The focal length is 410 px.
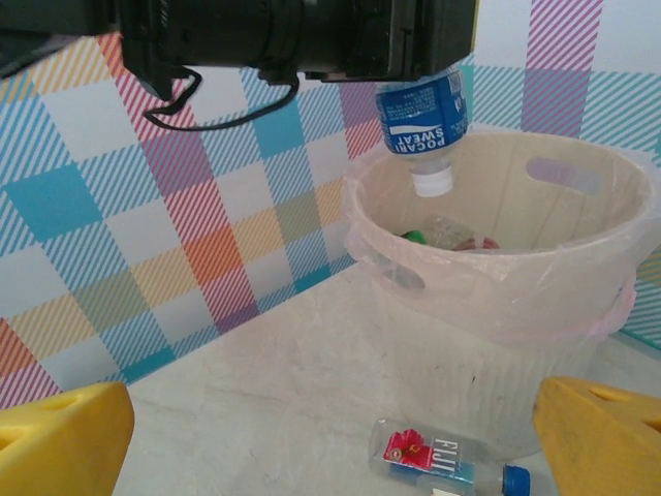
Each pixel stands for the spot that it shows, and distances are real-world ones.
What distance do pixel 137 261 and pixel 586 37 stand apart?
686 mm

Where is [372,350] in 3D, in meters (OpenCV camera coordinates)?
(0.072, 0.156, 0.624)

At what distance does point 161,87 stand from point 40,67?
429 mm

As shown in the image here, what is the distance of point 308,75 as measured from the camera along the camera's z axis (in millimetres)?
255

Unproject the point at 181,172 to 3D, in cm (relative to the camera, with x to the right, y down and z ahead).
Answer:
(-22.1, -11.9, 62.0)

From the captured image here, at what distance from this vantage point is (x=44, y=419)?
0.072 meters

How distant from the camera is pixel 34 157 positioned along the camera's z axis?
0.511 metres

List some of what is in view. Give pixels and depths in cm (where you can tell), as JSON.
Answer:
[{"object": "clear plastic bottle", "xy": [423, 109]}, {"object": "bin", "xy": [444, 233], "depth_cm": 54.1}]

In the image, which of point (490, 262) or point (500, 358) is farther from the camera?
point (500, 358)

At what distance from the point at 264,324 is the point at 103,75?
17.46 inches

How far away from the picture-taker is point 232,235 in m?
0.713

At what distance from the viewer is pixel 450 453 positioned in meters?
0.419

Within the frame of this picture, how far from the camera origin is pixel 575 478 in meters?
0.080

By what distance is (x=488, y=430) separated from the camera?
41.9 centimetres

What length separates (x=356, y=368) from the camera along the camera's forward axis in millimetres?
600

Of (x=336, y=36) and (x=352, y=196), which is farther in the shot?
(x=352, y=196)

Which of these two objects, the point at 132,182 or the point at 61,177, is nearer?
the point at 61,177

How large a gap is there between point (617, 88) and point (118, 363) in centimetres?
82.6
